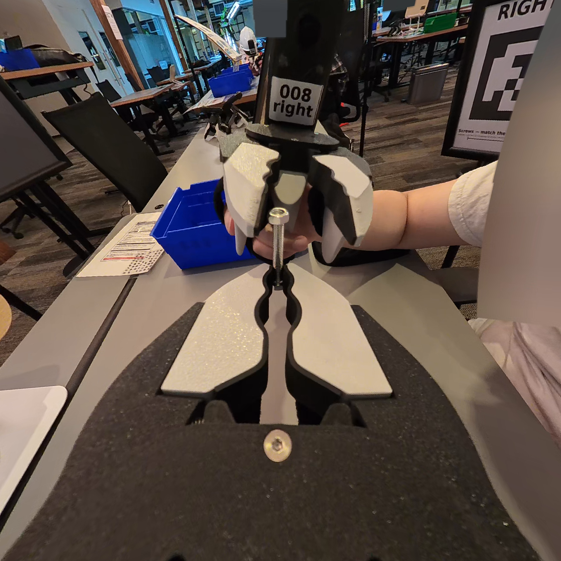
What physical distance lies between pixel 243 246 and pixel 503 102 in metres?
0.738

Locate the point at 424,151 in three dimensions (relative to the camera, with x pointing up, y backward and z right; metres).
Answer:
(1.267, -2.318, 1.414)

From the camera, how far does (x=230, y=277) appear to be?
1.547 feet

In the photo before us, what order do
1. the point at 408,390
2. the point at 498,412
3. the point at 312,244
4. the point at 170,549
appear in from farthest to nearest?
the point at 312,244
the point at 498,412
the point at 408,390
the point at 170,549

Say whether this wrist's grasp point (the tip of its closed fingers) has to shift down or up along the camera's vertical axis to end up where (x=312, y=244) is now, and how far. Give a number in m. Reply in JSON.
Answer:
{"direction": "up", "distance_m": 0.067}

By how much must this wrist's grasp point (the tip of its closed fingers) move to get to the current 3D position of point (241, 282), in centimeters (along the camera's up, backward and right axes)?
(-0.9, 3.6, -1.7)

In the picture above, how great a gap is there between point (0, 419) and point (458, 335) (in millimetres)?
652

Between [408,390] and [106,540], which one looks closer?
[106,540]

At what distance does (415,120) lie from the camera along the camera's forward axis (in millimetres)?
2946

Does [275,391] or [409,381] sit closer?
[409,381]

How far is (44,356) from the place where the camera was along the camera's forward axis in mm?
408

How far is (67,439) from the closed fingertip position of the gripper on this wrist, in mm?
383

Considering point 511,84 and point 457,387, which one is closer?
point 457,387

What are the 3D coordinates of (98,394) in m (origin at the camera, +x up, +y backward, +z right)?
(-0.166, -0.341, -0.264)

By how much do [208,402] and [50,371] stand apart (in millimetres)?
494

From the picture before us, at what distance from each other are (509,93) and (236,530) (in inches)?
32.10

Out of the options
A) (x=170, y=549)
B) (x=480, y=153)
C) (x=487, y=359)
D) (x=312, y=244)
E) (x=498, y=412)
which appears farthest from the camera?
(x=480, y=153)

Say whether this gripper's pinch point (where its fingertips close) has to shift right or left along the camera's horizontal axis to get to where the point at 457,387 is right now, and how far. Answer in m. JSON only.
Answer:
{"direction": "right", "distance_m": 0.209}

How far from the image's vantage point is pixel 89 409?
32.7cm

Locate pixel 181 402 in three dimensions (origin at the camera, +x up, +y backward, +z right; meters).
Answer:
(-0.031, -0.061, -0.026)

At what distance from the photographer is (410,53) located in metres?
4.380

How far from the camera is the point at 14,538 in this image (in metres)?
0.244

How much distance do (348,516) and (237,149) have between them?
0.532 feet

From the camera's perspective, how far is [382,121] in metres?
3.129

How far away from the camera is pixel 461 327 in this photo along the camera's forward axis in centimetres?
32.5

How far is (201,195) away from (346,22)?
2164mm

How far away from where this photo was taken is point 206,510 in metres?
0.041
